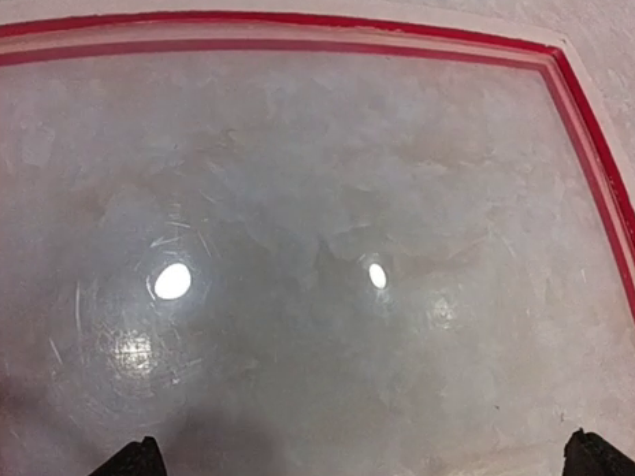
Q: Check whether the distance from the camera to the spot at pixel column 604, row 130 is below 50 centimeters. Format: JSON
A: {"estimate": true}
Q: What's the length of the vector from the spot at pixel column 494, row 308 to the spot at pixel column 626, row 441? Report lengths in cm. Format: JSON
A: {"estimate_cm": 10.3}
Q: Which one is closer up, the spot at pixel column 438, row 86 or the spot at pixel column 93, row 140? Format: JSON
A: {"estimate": "spot at pixel column 93, row 140"}
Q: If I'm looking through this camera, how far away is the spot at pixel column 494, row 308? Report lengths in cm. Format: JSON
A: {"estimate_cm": 19.2}
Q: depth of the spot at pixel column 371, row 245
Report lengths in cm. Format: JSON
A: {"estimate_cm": 18.6}
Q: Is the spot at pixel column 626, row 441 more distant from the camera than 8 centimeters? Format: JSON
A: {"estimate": true}
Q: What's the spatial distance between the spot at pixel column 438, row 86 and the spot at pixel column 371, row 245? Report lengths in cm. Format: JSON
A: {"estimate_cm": 9.7}
